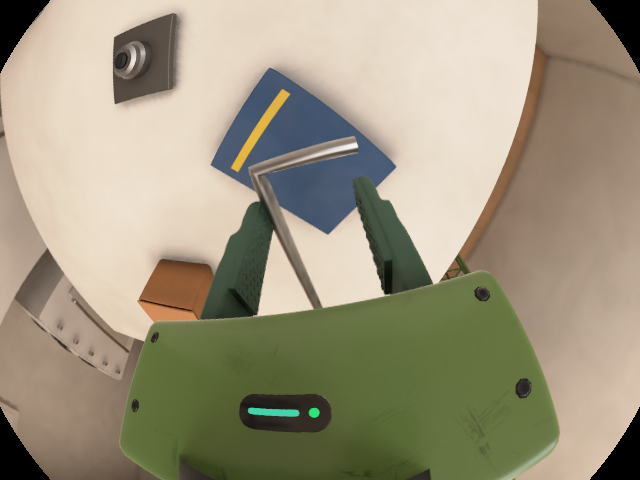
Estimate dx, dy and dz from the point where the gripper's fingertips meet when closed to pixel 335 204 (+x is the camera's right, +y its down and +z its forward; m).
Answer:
(0.026, -0.015, 0.124)

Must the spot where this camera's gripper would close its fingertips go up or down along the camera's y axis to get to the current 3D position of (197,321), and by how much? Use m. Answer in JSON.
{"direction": "down", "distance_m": 0.053}

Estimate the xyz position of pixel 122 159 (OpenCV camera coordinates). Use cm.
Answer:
(-29.9, -12.2, 21.6)

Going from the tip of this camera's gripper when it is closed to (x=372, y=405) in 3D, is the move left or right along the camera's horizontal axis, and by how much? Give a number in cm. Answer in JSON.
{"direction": "right", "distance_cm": 1.6}

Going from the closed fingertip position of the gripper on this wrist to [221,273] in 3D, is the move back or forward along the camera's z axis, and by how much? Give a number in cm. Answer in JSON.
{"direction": "back", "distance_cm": 5.7}

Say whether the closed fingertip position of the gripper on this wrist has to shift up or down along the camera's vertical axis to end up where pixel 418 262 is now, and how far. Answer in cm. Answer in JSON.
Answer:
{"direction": "down", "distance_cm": 3.6}

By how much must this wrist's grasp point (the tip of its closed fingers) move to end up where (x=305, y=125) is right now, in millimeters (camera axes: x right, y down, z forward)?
(-9, -90, 60)

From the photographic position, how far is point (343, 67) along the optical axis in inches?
7.14

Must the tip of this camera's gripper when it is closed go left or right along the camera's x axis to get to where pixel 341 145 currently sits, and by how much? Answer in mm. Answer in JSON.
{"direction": "right", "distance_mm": 18}

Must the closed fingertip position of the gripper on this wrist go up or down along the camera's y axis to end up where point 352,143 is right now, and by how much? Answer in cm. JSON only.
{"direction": "up", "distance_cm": 2.2}

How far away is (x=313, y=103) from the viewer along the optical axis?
0.189 m

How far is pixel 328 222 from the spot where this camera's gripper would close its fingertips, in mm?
143

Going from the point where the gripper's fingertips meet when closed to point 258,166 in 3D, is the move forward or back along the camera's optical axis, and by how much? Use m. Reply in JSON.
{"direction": "back", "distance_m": 0.031}

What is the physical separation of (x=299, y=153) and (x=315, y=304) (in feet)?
0.459

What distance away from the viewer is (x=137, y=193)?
0.840ft

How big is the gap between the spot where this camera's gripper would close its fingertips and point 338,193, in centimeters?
12.1

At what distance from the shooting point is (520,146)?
0.873 m

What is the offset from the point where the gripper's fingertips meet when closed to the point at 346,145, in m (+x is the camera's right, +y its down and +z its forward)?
(0.020, -0.021, -0.037)

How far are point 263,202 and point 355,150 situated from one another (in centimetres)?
6.1
